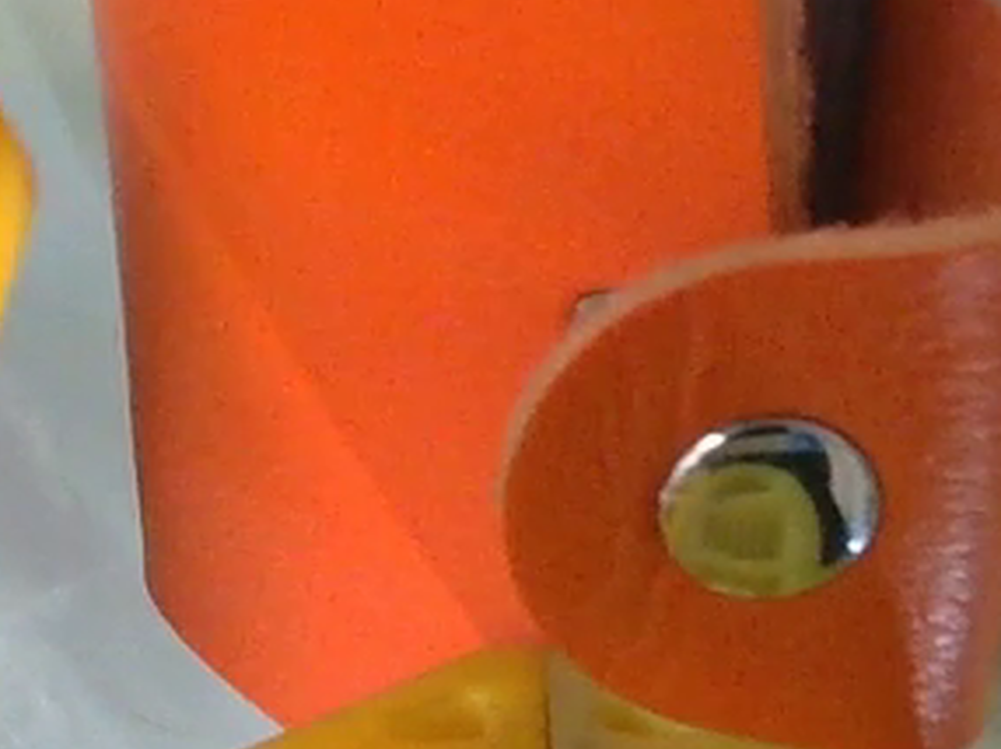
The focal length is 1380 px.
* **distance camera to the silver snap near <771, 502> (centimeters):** 6.3
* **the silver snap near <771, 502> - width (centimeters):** 1.0
